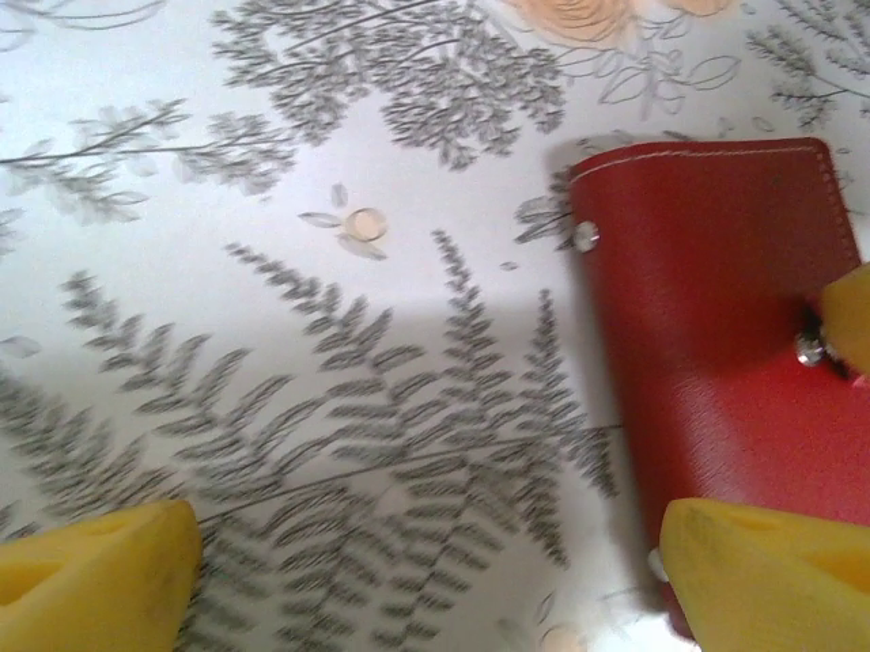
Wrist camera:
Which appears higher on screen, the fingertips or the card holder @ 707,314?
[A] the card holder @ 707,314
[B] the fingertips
[A]

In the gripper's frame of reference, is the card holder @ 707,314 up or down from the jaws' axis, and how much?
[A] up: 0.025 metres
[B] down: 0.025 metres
[A]

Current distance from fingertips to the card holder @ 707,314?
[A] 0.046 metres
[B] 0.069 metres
[B]

